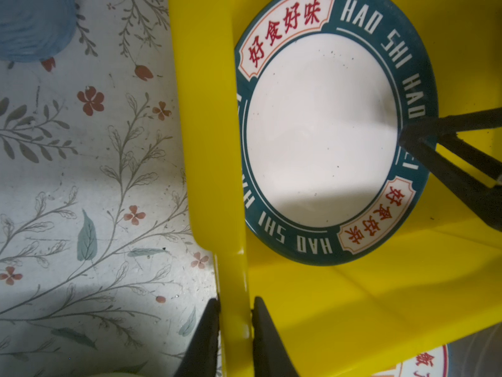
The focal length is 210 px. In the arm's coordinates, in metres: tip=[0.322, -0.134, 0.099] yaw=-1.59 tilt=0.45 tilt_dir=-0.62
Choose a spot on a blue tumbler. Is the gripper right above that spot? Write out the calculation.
Blue tumbler: pixel (21, 30)
Where the gripper would land: (232, 311)
Offset right in the picture: about -0.094 m
Offset up in the picture: about 0.122 m
Picture right, in the arm's axes = (cos(yaw), sin(yaw)) = (cos(-1.59), sin(-1.59)) = (-0.019, -1.000)
Picture up, in the arm's axes = (-sin(yaw), cos(yaw)) = (1.000, -0.019)
Move = offset right * picture right + offset up * picture up = -0.094 * (-0.019, -1.000) + 0.122 * (1.000, -0.019) = (0.124, 0.092) m
Target = tip + move = (0.322, -0.134) + (0.124, 0.092) = (0.446, -0.042) m
Length of the move = sqrt(0.124^2 + 0.092^2) = 0.154 m
Lined up (within 0.02 m)? 0.154 >= 0.02, so no
